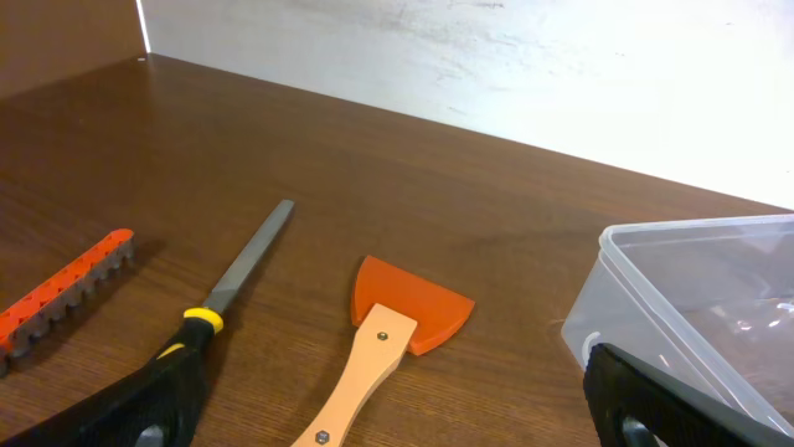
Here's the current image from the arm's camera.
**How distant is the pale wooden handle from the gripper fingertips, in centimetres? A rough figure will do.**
around 19 cm

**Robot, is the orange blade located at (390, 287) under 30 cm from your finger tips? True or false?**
true

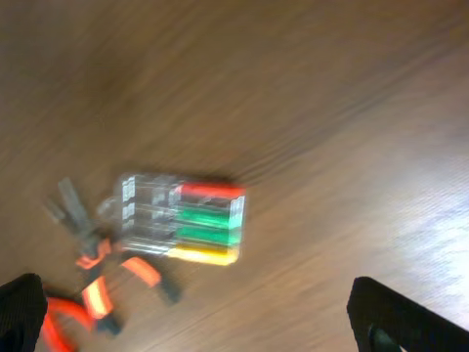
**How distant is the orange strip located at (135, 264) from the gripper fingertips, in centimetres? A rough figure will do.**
around 23 cm

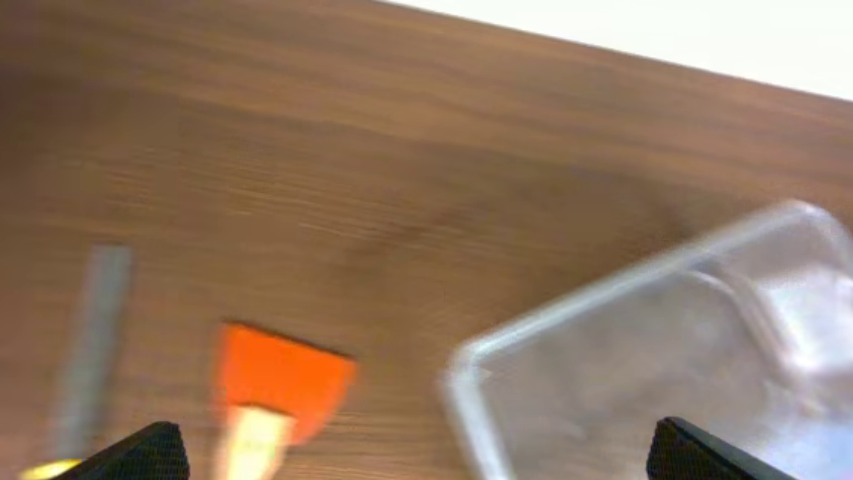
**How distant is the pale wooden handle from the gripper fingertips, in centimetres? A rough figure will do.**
around 28 cm

